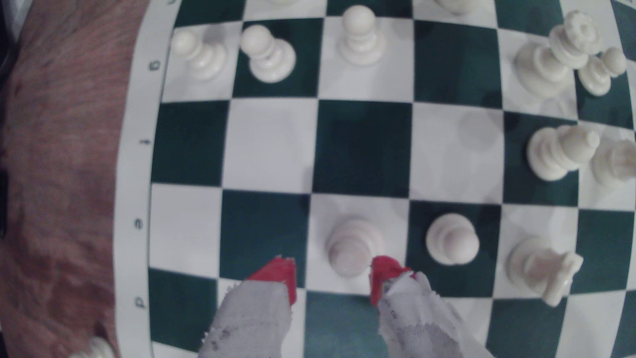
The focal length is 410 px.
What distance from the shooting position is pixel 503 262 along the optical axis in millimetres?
146

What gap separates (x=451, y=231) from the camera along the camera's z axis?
0.127 meters

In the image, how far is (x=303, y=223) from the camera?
0.516 feet

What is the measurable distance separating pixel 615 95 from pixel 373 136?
119mm

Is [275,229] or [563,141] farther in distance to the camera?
[275,229]

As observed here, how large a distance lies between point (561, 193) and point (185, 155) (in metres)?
0.159

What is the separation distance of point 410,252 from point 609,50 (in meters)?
0.119

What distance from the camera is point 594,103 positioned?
0.142 meters

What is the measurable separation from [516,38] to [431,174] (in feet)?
0.238

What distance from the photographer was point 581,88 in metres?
0.144

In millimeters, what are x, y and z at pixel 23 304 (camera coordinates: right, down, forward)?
(-213, 80, 182)

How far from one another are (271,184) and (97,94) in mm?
113

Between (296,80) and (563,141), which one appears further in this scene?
(296,80)

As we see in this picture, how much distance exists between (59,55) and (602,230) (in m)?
0.311

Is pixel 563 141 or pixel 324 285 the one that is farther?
pixel 324 285

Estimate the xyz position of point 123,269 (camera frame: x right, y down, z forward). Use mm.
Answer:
(-101, 40, 168)

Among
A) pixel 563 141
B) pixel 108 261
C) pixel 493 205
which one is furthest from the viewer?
pixel 108 261

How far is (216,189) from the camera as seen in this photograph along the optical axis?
0.163m

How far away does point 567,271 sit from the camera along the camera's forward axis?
107 millimetres

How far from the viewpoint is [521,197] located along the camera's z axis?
146 mm

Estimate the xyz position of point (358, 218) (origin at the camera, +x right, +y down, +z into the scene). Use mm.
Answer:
(9, 12, 155)

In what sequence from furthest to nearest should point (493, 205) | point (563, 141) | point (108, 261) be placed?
point (108, 261), point (493, 205), point (563, 141)

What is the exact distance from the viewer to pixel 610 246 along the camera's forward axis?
0.454 ft
